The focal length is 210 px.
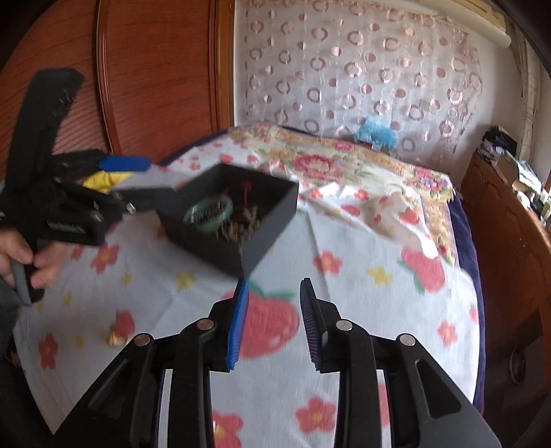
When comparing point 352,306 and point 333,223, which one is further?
point 333,223

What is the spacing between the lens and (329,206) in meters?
0.75

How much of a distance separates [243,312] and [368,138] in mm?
1895

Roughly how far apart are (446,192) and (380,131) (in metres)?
0.97

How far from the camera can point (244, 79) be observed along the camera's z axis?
177.9 cm

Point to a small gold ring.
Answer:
(115, 339)

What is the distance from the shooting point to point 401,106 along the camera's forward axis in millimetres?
1359

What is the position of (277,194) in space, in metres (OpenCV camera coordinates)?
(0.003, -0.049, 0.273)

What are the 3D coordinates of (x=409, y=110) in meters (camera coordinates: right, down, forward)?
(1.168, -1.057, 1.334)

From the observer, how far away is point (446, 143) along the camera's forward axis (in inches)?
50.65

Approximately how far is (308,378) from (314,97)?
2068 mm

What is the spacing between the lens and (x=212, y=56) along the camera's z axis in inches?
35.29

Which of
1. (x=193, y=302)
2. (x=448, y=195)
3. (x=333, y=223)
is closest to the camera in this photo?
(x=193, y=302)

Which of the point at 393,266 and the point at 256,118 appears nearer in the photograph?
the point at 393,266

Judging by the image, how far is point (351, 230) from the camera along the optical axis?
27.8cm

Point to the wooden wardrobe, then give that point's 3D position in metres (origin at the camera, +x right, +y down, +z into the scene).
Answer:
[155,86], at (-0.569, -0.694, 0.713)

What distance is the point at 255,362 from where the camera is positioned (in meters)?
0.16

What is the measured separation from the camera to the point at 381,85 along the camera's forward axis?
1.33m

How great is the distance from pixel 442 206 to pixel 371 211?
477 mm
